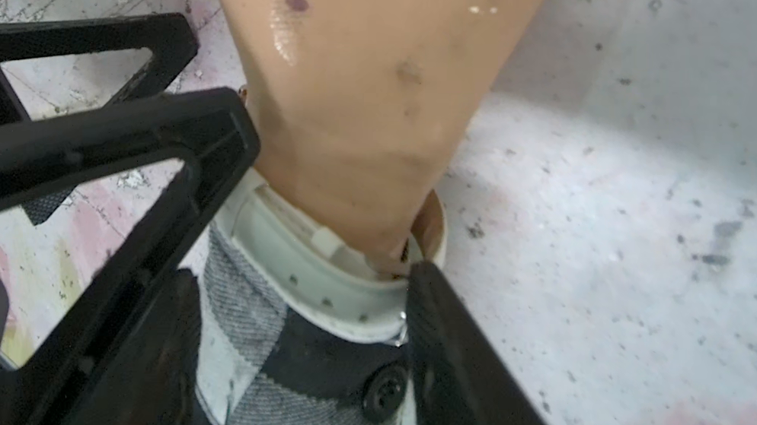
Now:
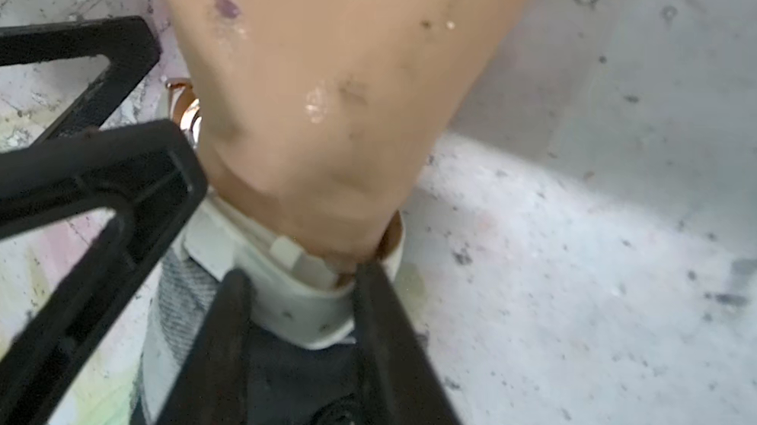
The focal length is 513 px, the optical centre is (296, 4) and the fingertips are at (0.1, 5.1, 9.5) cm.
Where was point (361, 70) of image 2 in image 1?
[416, 52]
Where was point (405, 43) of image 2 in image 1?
[455, 27]
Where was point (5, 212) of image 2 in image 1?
[99, 156]
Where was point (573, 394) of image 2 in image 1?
[577, 356]
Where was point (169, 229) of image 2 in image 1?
[228, 181]
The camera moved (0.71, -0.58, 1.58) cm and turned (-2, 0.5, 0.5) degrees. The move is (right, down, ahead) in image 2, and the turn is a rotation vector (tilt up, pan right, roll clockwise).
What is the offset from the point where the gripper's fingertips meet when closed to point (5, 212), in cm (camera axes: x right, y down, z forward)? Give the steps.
Match in image 1: (99, 156)
Lens distortion: small
Without the rotation = (99, 156) rotated by (2, -0.5, -0.5) degrees = (97, 139)
Parallax in x = 97 − 5 = 92 px
Pixels from centre = 97 − 296 = -199 px
Depth = (focal length × move right − pixels from centre × move ahead) ÷ parallax = (513 × 0.71 − (-199) × 1.58) ÷ 92 = (364.23 − (-314.42)) ÷ 92 = 678.65 ÷ 92 = 7.4 cm
Right of the camera ≈ -4.2 cm
Down from the camera ≈ 2.8 cm
From the fingertips = (right, down, depth) − fingertips = (-4.2, 2.8, 7.4) − (0.1, 5.1, 9.5) = (-4.3, -2.3, -2.1) cm
Is that point where the fingertips would close? no
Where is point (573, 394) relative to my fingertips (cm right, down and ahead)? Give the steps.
Match in image 1: (577, 356)
Lens distortion: small
Without the rotation = (577, 356) rotated by (2, -0.5, -0.5) degrees = (568, 326)
Parallax in y = 326 − 394 = -68 px
Pixels from centre = 326 − 4 = 322 px
Depth = (focal length × move down − pixels from centre × move ahead) ÷ parallax = (513 × (-0.58) − 322 × 1.58) ÷ (-68) = (-297.54 − 508.76) ÷ (-68) = -806.3 ÷ (-68) = 11.9 cm
Right of the camera ≈ 6.5 cm
Down from the camera ≈ 8.5 cm
From the fingertips = (right, down, depth) − fingertips = (6.5, 8.5, 11.9) − (0.1, 5.1, 9.5) = (6.4, 3.4, 2.4) cm
Is that point where the fingertips would close? no
